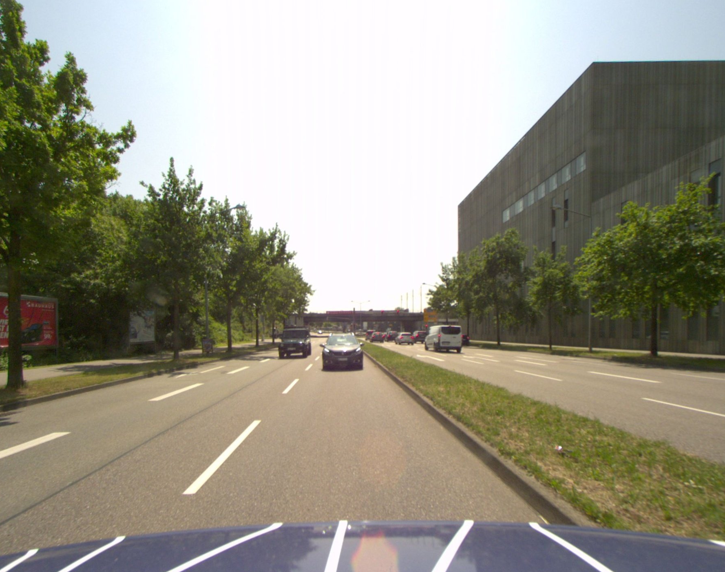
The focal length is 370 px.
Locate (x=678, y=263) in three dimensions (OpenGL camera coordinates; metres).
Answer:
(14.99, 0.94, -18.89)

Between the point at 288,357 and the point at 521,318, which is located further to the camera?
the point at 521,318

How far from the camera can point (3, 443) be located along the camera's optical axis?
554 centimetres

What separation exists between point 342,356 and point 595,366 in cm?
1236

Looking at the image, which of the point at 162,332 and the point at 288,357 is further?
the point at 162,332

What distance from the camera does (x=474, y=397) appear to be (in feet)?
25.0

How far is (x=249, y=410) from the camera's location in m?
7.78

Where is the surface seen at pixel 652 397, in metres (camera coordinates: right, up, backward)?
(7.07, -2.78, -9.22)

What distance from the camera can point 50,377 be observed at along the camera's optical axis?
1324 centimetres

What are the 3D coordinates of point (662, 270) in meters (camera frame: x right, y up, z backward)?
(14.60, 0.60, -19.30)

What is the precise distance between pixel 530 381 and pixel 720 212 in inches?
906

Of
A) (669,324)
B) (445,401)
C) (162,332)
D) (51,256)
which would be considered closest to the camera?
(445,401)

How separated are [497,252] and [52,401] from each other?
37.7m

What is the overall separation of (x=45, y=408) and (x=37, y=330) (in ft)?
44.8

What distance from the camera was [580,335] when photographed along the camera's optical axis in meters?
38.1

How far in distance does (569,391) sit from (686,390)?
3.72 metres

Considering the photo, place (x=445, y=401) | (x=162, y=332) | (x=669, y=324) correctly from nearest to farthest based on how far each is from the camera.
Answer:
(x=445, y=401) < (x=669, y=324) < (x=162, y=332)

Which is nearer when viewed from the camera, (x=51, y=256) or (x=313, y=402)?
(x=313, y=402)

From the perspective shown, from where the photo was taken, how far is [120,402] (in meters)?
9.05

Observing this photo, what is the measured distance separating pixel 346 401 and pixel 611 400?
6.14m

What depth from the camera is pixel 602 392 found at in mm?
9826

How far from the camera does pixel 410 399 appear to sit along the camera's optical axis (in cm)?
824

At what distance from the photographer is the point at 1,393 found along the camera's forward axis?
9091 millimetres
